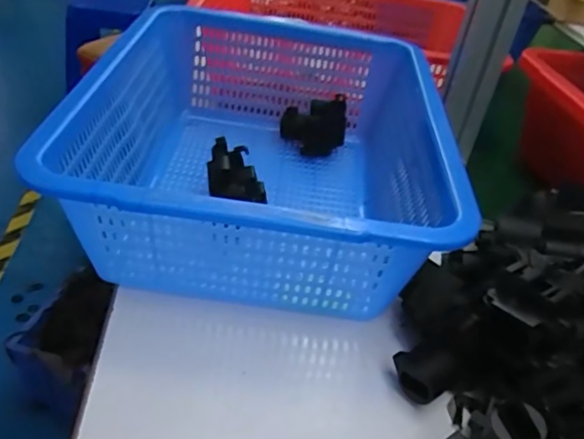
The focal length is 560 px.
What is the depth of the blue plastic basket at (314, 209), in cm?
51.7
